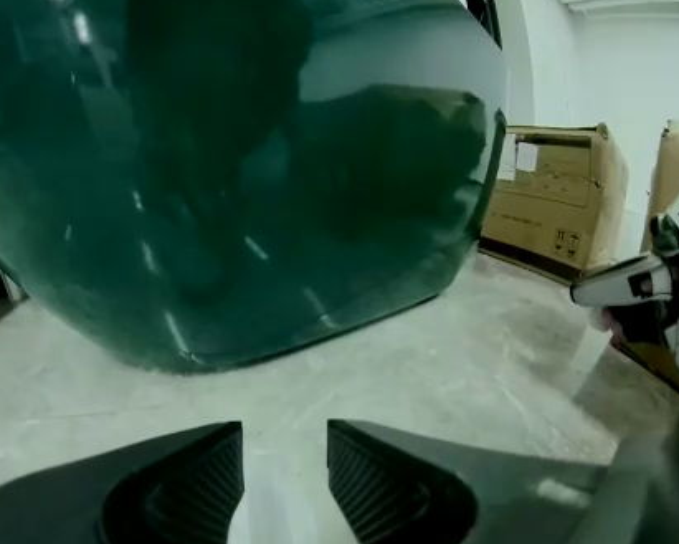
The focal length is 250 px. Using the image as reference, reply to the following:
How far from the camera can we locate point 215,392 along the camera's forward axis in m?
0.250

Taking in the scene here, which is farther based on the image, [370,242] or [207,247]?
[370,242]

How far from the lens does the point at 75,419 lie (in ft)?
0.511

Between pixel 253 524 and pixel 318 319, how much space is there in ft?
0.788

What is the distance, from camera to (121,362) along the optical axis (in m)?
0.261

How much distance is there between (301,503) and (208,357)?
19.0 centimetres

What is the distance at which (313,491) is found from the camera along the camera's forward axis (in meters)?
0.164

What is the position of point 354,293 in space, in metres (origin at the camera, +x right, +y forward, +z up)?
(0.021, 0.341, -0.029)

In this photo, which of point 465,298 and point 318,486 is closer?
point 318,486

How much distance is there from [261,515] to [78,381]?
31.4 cm

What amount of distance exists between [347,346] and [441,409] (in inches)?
6.23

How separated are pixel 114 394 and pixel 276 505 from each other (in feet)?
0.798

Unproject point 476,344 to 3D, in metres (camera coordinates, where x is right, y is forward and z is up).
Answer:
(0.234, 0.399, -0.116)

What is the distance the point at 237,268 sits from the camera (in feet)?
0.712

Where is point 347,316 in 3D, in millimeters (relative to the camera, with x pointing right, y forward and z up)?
(13, 366, -65)

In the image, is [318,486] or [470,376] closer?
[318,486]

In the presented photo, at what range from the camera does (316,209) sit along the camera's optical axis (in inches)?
9.10

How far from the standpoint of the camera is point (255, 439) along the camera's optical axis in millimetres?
204

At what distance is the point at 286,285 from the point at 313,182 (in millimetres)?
109

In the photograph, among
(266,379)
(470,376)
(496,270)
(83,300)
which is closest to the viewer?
(83,300)

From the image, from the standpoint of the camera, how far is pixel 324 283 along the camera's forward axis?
29.4cm

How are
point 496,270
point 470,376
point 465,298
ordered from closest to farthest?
point 470,376
point 465,298
point 496,270

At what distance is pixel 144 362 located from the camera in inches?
9.74
